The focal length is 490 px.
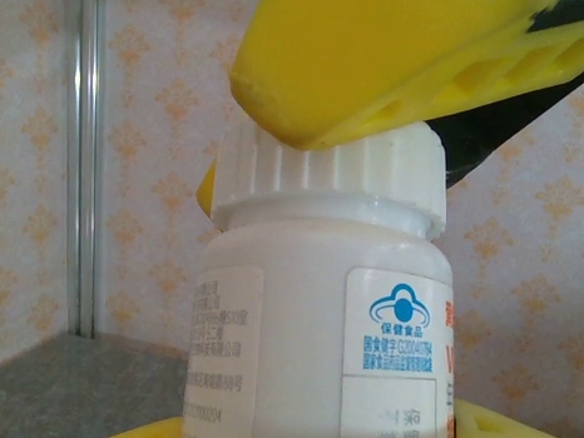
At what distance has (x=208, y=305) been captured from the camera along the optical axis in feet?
0.237

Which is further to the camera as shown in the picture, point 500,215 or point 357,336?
point 500,215

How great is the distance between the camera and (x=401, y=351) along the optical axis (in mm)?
64

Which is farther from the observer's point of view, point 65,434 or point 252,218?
point 65,434

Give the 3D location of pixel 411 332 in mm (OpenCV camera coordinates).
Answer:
(16, 15, 65)

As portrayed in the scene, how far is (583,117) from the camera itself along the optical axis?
0.564 metres

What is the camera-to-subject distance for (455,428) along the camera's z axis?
0.075 metres

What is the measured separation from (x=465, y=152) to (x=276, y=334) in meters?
0.097

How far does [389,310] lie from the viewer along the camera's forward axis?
0.210 feet

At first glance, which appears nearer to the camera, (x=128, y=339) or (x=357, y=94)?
(x=357, y=94)

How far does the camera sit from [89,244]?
0.717m

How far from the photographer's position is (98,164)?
0.704m

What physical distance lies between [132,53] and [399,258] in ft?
2.249

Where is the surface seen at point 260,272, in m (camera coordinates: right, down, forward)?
(-0.004, 0.007, 0.067)

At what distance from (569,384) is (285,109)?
2.266 ft

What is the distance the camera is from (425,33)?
0.061 meters

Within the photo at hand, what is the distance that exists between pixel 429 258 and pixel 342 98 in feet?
0.086

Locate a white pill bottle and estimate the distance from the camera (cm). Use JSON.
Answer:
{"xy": [316, 363], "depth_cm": 6.1}
